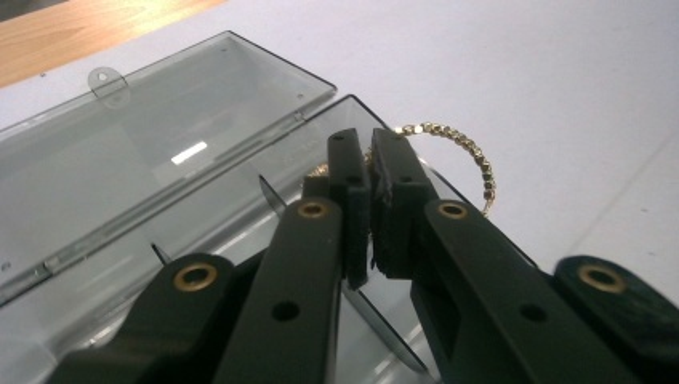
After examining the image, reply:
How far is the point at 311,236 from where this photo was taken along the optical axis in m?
0.071

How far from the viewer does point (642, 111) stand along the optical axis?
25.7 cm

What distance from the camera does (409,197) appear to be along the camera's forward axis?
0.084 metres

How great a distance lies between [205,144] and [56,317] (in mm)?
111

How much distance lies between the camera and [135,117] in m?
0.214

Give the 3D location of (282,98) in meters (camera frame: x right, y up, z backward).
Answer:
(-0.038, 0.062, -0.231)

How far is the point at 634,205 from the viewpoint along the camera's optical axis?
217mm

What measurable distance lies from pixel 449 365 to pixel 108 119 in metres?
0.232

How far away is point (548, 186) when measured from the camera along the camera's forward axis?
0.218 metres

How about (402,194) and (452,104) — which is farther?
(452,104)

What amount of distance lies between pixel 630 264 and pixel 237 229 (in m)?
0.223

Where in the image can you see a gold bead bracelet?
(476,156)

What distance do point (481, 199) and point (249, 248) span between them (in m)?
0.138

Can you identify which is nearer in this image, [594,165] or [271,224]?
[271,224]

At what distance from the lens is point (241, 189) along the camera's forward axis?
0.198 m

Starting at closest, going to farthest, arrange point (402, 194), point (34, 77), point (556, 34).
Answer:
point (402, 194) → point (34, 77) → point (556, 34)

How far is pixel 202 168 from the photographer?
0.156m

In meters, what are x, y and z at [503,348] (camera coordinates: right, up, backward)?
(0.023, -0.022, -0.049)
